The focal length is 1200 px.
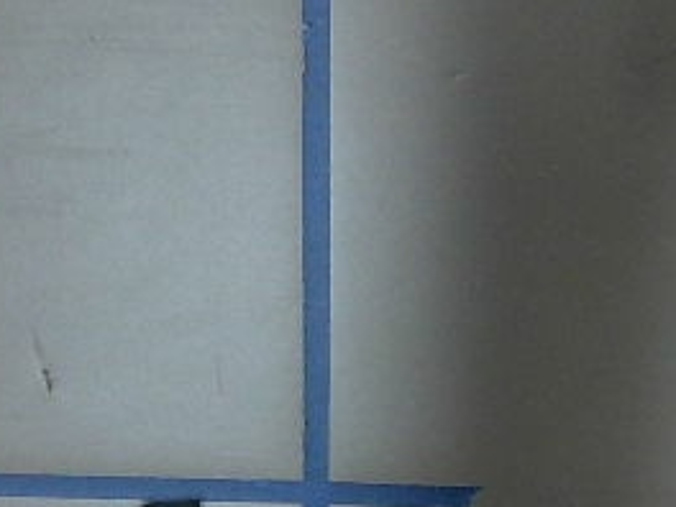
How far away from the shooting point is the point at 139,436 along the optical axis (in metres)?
0.475

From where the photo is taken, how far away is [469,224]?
0.435m

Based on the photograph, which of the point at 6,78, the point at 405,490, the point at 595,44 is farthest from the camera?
the point at 405,490

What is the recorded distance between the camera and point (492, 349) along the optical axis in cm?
44.8

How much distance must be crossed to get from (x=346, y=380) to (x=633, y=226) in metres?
0.123

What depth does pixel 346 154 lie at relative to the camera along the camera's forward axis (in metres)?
0.433

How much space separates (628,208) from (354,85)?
4.25 inches

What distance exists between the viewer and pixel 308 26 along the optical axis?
1.379 feet

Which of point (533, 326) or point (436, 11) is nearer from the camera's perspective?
point (436, 11)

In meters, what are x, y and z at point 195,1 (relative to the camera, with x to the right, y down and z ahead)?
(-0.049, -0.087, 0.423)

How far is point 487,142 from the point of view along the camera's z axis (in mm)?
425

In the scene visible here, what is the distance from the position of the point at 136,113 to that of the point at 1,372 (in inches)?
4.57

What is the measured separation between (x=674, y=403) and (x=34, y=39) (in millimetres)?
268

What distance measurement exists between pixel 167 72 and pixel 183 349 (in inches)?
4.12

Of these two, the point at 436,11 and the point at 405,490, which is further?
the point at 405,490

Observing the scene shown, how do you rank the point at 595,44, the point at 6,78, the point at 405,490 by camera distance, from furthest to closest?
1. the point at 405,490
2. the point at 6,78
3. the point at 595,44

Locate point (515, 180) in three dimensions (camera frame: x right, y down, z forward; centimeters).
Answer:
(6.4, -2.6, 42.8)

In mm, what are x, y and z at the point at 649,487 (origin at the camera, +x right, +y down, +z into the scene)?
(121, 91, 458)

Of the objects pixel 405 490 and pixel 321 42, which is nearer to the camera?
pixel 321 42

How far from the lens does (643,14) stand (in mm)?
405

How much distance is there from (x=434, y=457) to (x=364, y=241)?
9.0 centimetres

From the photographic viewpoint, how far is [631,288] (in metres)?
0.435

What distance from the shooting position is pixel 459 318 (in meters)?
0.446
